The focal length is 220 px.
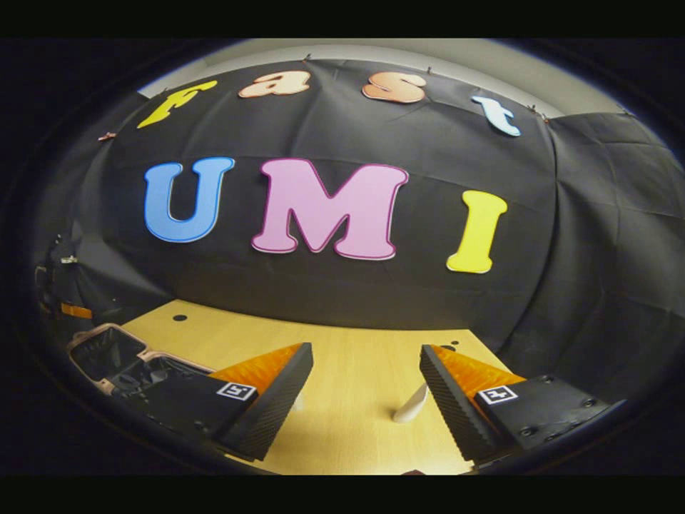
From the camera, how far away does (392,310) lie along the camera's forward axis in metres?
0.622

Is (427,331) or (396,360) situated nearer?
(396,360)

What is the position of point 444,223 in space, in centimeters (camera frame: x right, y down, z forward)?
(27.6, -11.1, 53.9)

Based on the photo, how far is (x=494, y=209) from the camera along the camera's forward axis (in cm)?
52.1

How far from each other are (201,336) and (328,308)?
0.418 meters

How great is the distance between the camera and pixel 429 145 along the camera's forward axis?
1.558ft

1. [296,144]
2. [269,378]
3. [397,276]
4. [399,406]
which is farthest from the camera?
[397,276]

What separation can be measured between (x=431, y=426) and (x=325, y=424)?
0.648ft

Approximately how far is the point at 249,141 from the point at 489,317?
3.417ft

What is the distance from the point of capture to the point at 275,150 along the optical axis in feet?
1.527

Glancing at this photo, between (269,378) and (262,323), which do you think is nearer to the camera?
(269,378)

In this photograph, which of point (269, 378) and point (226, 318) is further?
point (226, 318)

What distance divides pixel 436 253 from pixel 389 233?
0.152 metres

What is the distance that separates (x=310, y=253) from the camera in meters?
0.558

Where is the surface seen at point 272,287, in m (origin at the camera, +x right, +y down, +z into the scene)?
(-0.201, 0.095, 0.592)

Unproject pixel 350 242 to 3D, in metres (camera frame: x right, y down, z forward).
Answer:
(0.020, -0.042, 0.550)

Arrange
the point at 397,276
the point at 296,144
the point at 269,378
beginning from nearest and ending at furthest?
the point at 269,378 < the point at 296,144 < the point at 397,276

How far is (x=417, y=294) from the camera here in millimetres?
605

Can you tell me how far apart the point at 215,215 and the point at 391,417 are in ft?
2.250

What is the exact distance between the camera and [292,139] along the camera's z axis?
0.460 m

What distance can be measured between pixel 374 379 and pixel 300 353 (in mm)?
389

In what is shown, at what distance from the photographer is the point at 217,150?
17.49 inches

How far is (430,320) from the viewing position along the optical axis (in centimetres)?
63.9
